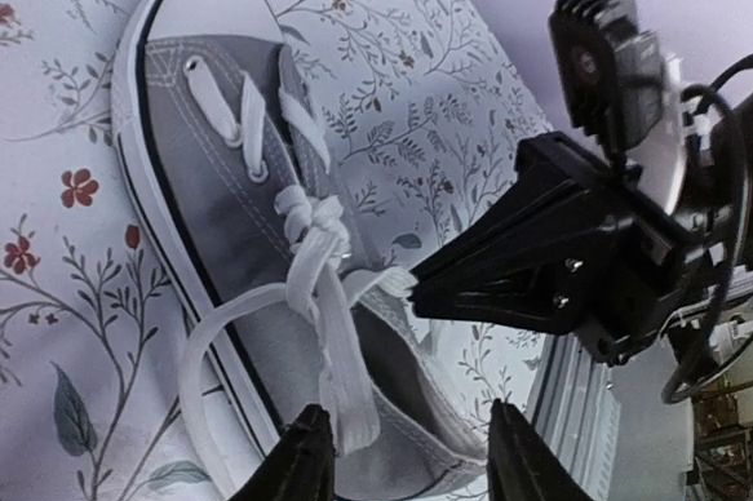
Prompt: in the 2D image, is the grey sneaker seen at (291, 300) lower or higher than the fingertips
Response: higher

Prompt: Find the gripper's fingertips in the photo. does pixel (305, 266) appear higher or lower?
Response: higher

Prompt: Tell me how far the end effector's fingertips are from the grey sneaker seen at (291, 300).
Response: approx. 2.0 inches

